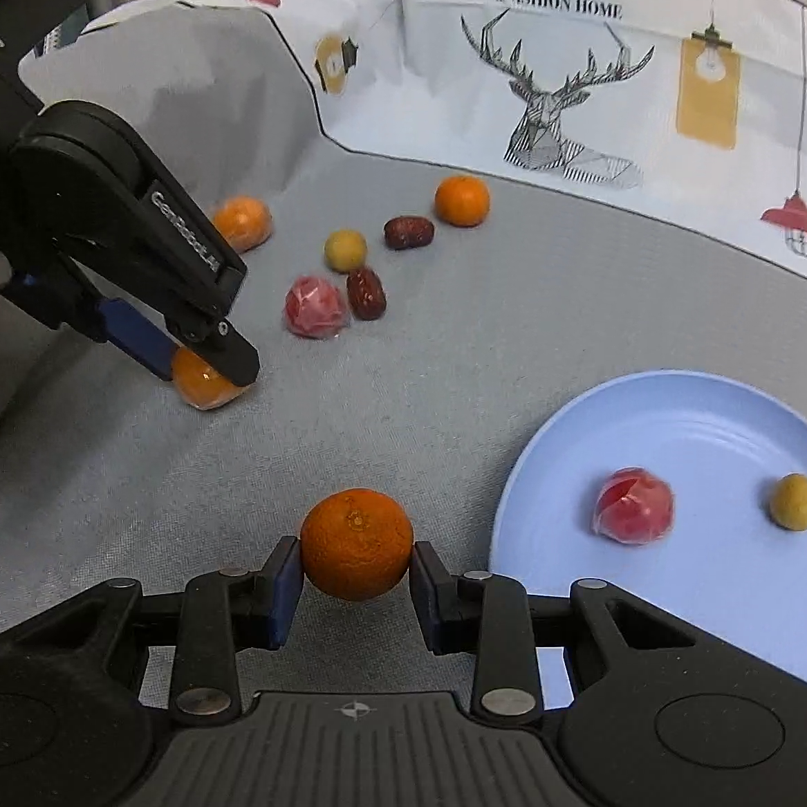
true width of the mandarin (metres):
0.030
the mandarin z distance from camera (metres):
0.131
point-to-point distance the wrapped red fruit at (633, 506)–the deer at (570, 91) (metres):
0.412
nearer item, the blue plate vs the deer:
blue plate
